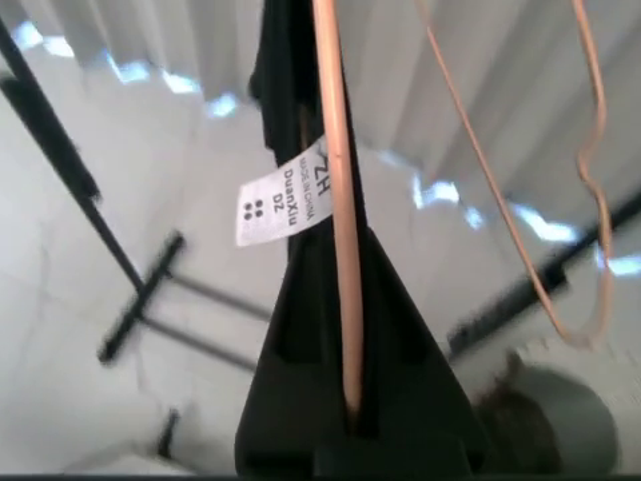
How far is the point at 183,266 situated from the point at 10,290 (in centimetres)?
46.7

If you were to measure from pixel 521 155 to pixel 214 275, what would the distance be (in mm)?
887

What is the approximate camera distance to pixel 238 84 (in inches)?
57.13

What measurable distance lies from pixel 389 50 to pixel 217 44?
52.8 centimetres

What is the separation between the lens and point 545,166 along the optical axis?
1.197 m

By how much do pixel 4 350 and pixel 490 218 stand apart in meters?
1.422

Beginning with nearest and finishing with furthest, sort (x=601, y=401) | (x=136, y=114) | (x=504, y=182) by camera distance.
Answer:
1. (x=601, y=401)
2. (x=504, y=182)
3. (x=136, y=114)

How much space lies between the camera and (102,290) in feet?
3.795

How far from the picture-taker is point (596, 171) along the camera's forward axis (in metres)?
1.139

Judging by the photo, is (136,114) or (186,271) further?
(136,114)

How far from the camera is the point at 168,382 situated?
3.511 ft

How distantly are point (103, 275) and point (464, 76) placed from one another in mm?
1084

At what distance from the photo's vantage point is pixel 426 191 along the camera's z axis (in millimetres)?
1397

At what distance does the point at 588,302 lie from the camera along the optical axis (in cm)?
131.4

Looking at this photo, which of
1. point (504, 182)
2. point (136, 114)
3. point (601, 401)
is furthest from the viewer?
point (136, 114)

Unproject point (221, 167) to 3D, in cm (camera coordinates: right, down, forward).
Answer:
(-32.1, -23.5, 138.6)

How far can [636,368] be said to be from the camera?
781 mm

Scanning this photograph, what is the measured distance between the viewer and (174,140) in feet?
4.646

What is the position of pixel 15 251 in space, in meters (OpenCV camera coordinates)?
(-0.867, 0.032, 1.177)

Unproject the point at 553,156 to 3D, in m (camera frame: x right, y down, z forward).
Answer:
(0.606, -0.218, 1.160)

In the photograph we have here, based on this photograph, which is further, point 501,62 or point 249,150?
point 249,150

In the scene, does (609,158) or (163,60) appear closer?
(609,158)

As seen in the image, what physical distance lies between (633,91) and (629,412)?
2.118ft
